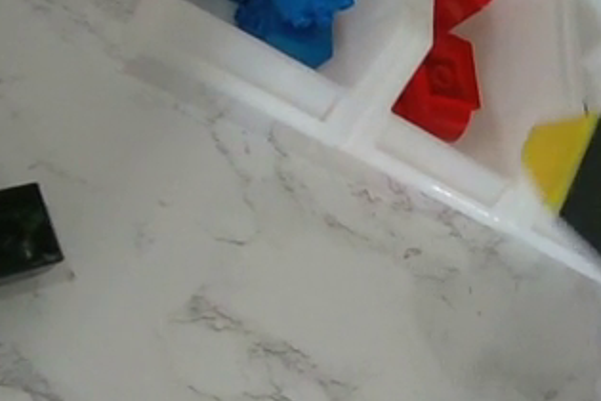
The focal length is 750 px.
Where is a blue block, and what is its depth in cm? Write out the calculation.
Position in the image: (310, 44)
Endpoints: (241, 5), (331, 50)
Size in the image = sqrt((331 - 241)**2 + (50 - 5)**2) = 101 px
Actual size ~ 5.2 cm
Distance from the camera = focal length * actual size / size in the image = 750 * 5.2 / 101 = 38.6 cm
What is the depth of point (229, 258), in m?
0.348
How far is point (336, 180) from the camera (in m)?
0.406
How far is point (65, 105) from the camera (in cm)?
32.4
